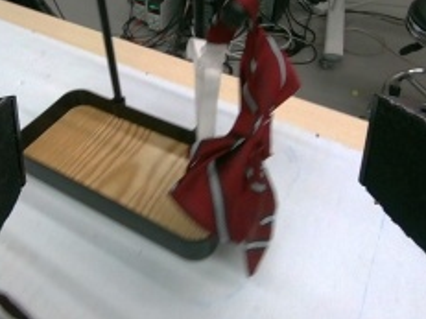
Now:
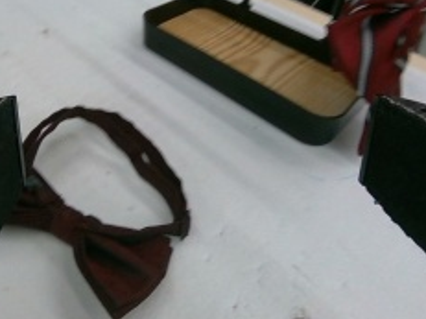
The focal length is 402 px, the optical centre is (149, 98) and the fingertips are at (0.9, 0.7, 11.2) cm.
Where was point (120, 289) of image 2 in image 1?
out of view
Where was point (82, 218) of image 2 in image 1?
out of view
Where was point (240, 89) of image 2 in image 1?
[117, 213]
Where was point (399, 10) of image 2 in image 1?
[239, 145]
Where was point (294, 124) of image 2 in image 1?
[174, 243]
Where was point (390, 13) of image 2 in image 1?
[231, 151]
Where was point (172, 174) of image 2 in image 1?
out of view
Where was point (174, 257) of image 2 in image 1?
out of view
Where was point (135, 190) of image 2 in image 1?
out of view
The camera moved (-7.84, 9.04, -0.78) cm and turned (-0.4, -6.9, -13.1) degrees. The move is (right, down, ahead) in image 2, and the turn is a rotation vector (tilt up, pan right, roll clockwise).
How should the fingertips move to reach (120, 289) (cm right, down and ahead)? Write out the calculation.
In image 1: out of view, so can't triangulate
Estimated depth: about 19.1 cm
Right of the camera = (x - centre x) * depth / focal length = (120 - 149) * 19.1 / 402 = -1.4 cm
Down from the camera = (y - centre y) * depth / focal length = (289 - 98) * 19.1 / 402 = 9.1 cm
Offset = (right, down, depth) - fingertips = (-1.4, 9.1, 19.1) - (0.9, 0.7, 11.2) = (-2.3, 8.4, 7.9) cm
Between the fingers? no
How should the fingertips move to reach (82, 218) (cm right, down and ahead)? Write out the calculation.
In image 1: out of view, so can't triangulate
Estimated depth: about 22.1 cm
Right of the camera = (x - centre x) * depth / focal length = (82 - 149) * 22.1 / 402 = -3.7 cm
Down from the camera = (y - centre y) * depth / focal length = (218 - 98) * 22.1 / 402 = 6.6 cm
Offset = (right, down, depth) - fingertips = (-3.7, 6.6, 22.1) - (0.9, 0.7, 11.2) = (-4.6, 5.9, 10.9) cm
Between the fingers? no
